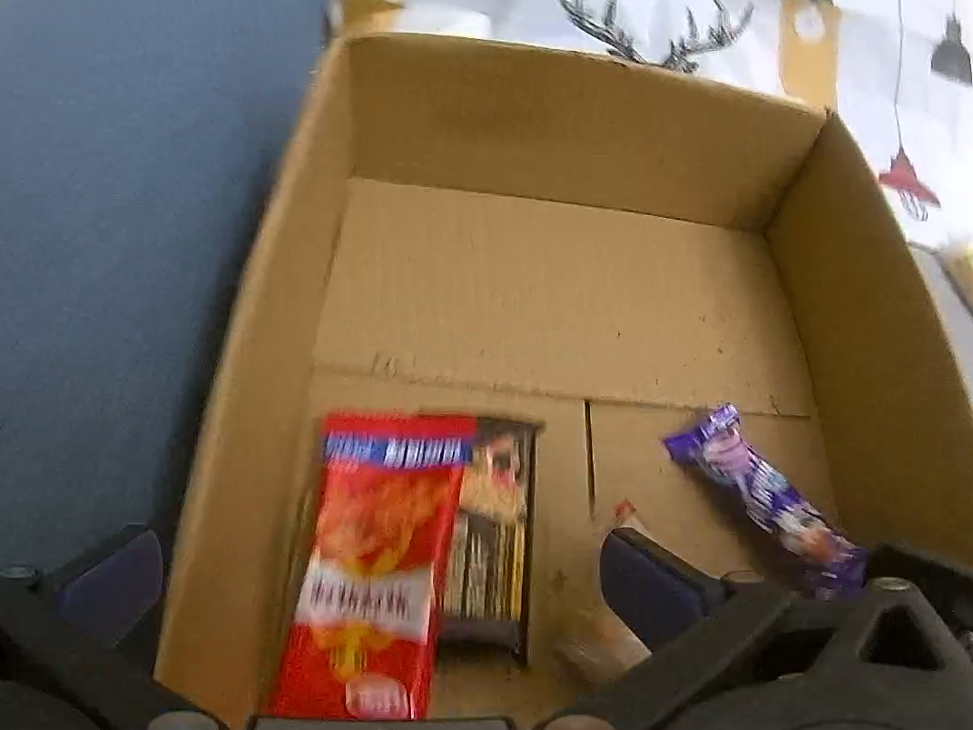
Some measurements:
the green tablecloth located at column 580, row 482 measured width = Not in frame.
dark packet in view = YES.
the open cardboard box located at column 868, row 272 camera depth = 0.269 metres.
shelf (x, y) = Not in view.
purple candy bar (x, y) = column 759, row 499
